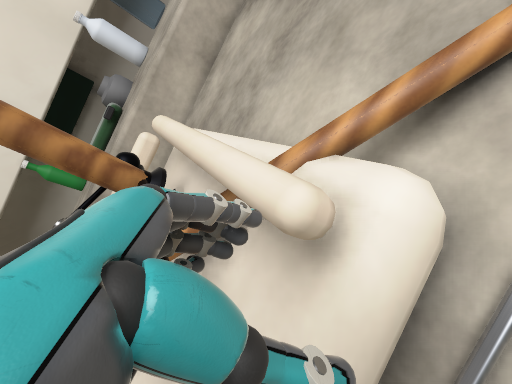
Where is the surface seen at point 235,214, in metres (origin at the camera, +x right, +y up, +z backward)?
(-0.009, -0.009, -0.120)

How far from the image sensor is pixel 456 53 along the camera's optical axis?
0.917 ft

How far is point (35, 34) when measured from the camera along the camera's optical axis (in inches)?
42.85

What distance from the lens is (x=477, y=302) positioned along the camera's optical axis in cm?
24.5

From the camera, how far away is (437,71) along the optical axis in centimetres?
28.3

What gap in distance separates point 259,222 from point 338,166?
0.175 meters

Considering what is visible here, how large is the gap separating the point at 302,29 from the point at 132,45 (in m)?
0.797

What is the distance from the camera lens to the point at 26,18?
106.3cm

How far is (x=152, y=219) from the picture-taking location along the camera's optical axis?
0.236 ft

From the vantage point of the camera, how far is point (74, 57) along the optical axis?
1.425m

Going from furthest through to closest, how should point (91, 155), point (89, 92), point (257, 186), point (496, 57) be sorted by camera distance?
point (89, 92) → point (91, 155) → point (496, 57) → point (257, 186)

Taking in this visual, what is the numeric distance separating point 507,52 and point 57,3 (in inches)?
55.17

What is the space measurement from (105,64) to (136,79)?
0.501 m

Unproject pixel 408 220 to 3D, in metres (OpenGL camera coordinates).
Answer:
(0.119, -0.022, -0.226)

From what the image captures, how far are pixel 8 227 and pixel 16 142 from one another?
1551 mm

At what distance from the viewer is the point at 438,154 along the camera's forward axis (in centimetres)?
31.3

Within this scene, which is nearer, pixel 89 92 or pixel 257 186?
pixel 257 186

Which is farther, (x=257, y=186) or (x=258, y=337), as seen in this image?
(x=257, y=186)

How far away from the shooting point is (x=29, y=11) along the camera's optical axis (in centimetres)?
106.1

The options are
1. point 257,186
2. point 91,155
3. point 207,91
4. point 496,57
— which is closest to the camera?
point 257,186

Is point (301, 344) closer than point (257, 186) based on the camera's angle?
No

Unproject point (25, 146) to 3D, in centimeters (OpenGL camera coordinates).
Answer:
(-29.0, 5.7, -36.5)

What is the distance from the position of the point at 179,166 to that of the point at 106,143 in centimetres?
67.4
